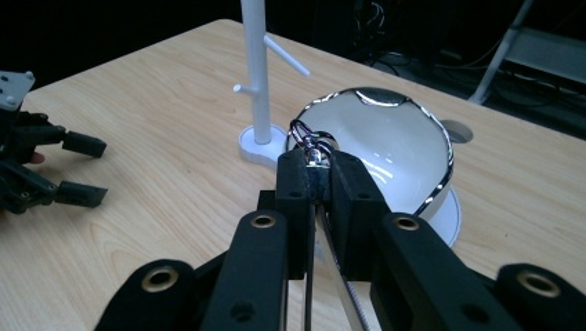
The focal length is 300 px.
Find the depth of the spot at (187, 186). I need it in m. about 0.331 metres
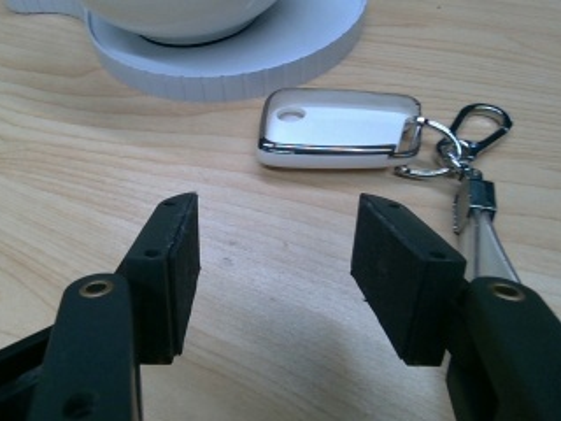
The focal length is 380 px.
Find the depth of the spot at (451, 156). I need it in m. about 0.159 metres
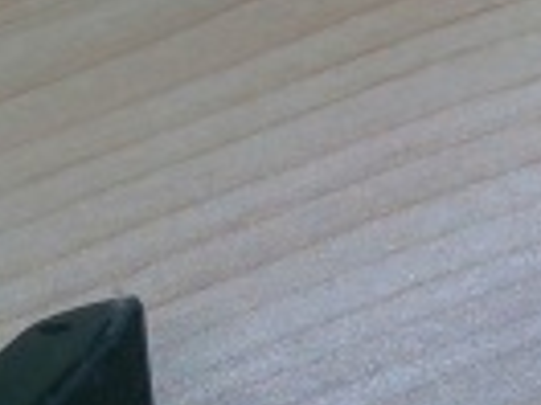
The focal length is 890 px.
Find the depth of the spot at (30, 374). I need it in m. about 0.077 metres
